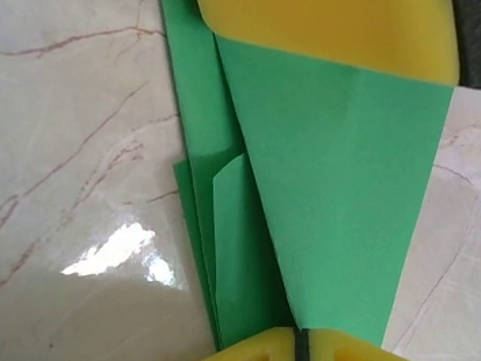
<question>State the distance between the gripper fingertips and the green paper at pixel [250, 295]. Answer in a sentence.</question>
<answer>The gap from the gripper tips to the green paper at pixel [250, 295] is around 1.5 centimeters.</answer>
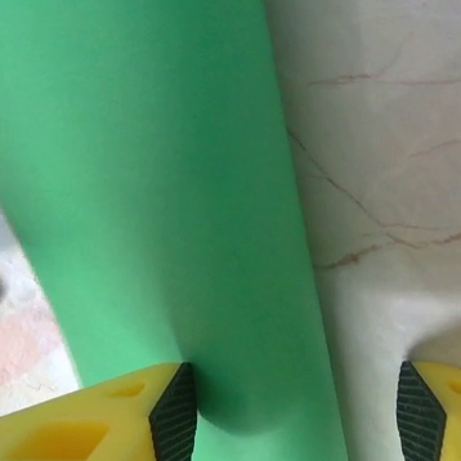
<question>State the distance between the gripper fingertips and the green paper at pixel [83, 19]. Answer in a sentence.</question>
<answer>The gap from the gripper tips to the green paper at pixel [83, 19] is around 7.1 centimeters.</answer>
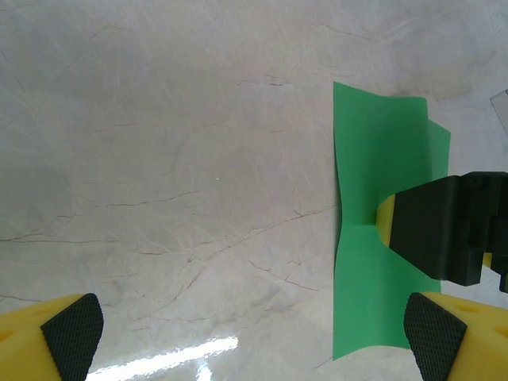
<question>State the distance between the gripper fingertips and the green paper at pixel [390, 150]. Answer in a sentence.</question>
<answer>The gap from the gripper tips to the green paper at pixel [390, 150] is around 20.6 centimeters.</answer>
